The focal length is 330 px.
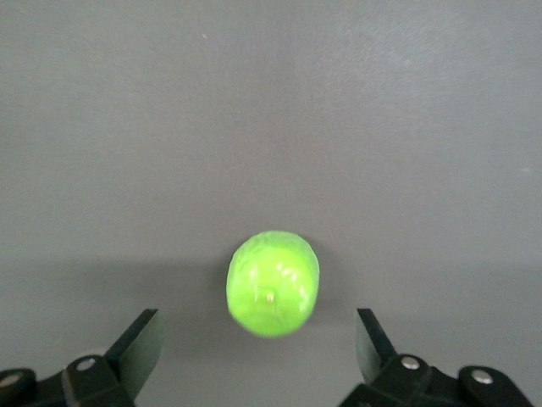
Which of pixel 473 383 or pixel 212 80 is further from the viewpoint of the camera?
pixel 212 80

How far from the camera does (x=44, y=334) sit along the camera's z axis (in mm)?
309

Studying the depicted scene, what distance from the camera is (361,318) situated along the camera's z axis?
0.14 m

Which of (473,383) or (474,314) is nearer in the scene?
(473,383)

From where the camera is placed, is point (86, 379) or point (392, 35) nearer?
point (86, 379)

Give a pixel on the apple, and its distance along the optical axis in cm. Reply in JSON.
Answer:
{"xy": [273, 284], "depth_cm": 22.9}

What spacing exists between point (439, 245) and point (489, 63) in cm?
15.8

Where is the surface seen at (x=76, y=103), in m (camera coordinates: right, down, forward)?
(-0.172, -0.088, 0.284)

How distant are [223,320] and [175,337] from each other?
4.8cm

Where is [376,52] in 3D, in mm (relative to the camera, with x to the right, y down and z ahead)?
(86, -126, 271)

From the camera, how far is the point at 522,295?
289 millimetres

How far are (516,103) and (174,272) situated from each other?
12.94 inches

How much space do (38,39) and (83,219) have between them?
0.521 ft

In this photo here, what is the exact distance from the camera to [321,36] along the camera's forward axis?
27.1 centimetres

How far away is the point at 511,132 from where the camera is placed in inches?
10.80

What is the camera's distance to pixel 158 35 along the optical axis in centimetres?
27.6

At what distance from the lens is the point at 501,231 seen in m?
0.28

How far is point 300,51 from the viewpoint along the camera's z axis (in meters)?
0.27
